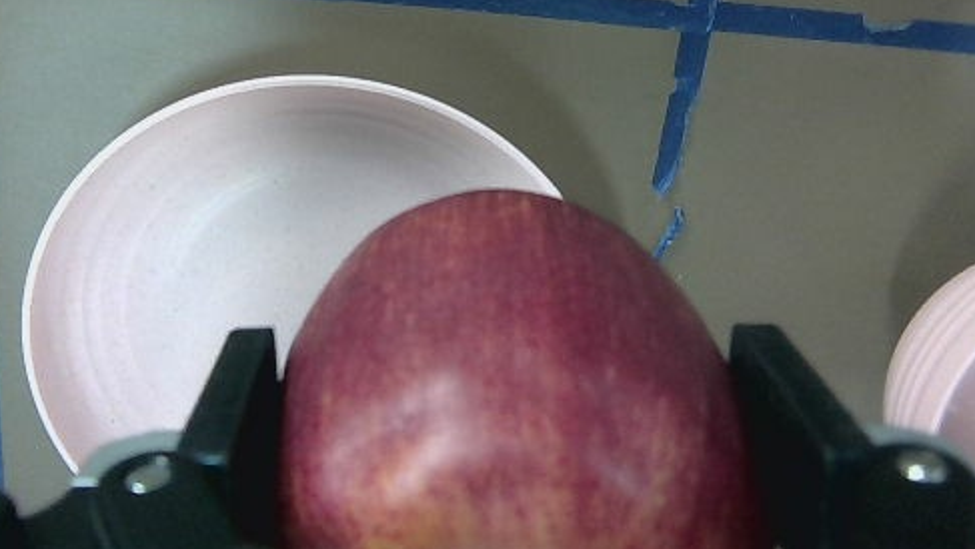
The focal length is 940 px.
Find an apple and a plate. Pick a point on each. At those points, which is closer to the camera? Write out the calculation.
Apple: at (513, 449), depth ≈ 10.6 cm
Plate: at (207, 225), depth ≈ 32.2 cm
Comparison: 10.6 < 32.2
Answer: apple
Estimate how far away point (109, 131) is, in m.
0.32
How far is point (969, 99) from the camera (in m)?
0.32
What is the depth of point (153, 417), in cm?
34.2
